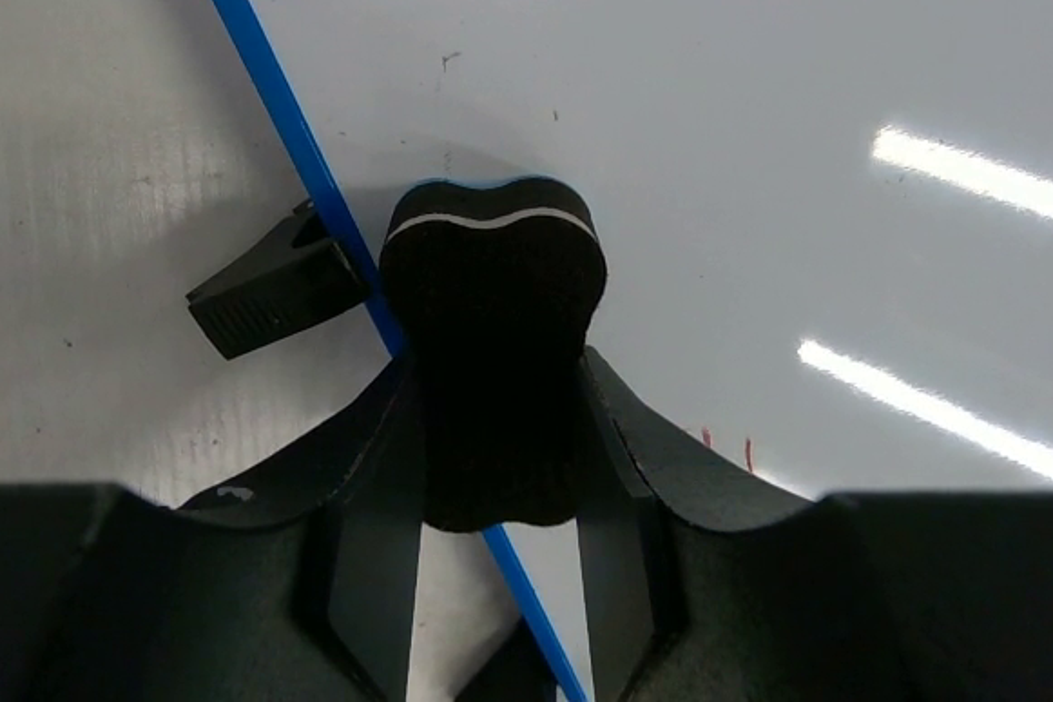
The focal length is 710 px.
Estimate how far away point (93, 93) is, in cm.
12.1
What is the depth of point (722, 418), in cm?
15.7
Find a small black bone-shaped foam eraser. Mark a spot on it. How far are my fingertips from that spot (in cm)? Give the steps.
Where the fingertips would meet: pixel (500, 360), depth ≈ 14.9 cm
Small black bone-shaped foam eraser: pixel (490, 292), depth ≈ 12.2 cm
Forward = object depth - fingertip depth = 12.2 - 14.9 = -2.7 cm
Right of the fingertips ≈ -0.1 cm
Down from the fingertips ≈ -1.5 cm
Total distance = √(forward² + right² + down²) = √((-2.7)² + (-0.1)² + (-1.5)²) = 3.1 cm
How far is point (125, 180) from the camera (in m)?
0.13
